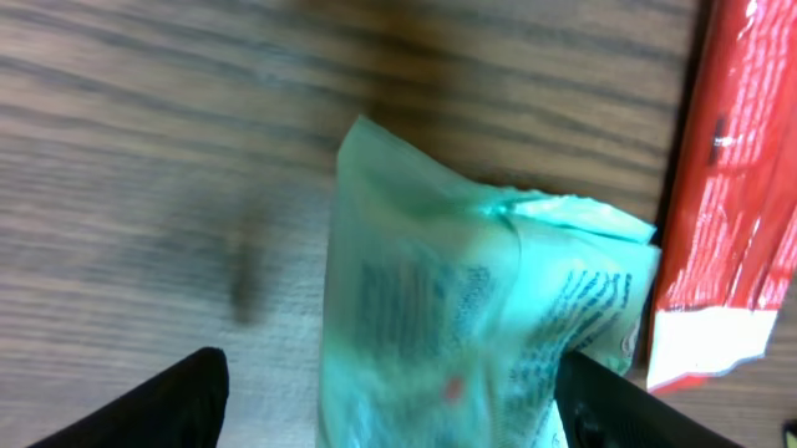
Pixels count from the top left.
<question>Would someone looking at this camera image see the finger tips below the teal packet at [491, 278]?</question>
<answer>Yes.</answer>
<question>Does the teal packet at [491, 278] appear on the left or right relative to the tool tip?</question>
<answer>That's right.</answer>
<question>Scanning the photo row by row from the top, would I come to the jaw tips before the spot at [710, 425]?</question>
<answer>Yes.</answer>
